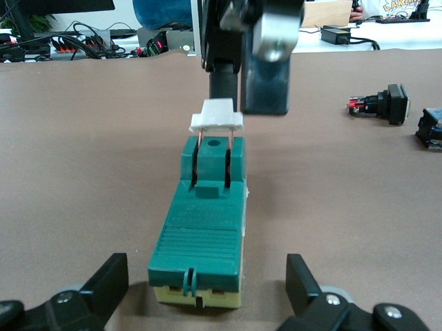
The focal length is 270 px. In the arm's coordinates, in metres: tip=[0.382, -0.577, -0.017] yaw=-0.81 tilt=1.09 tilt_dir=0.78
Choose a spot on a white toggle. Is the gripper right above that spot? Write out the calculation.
White toggle: at (217, 115)
Spot straight below the gripper: (206, 269)
Gap right in the picture ≈ 0.009 m
Gap up in the picture ≈ 0.082 m
Picture right, in the arm's axes = (cos(yaw), sin(yaw)) = (cos(-0.81), sin(-0.81)) = (0.689, -0.724)
Picture up, in the arm's axes = (-sin(yaw), cos(yaw)) = (0.724, 0.689)
Move = gap right * picture right + gap up * picture up = 0.009 * (0.689, -0.724) + 0.082 * (0.724, 0.689) = (0.066, 0.050) m
Goal = tip + move = (0.382, -0.577) + (0.066, 0.050) = (0.448, -0.527) m
Length of the move = sqrt(0.066^2 + 0.050^2) = 0.083 m
Lined up (within 0.02 m)? 0.083 >= 0.02, so no
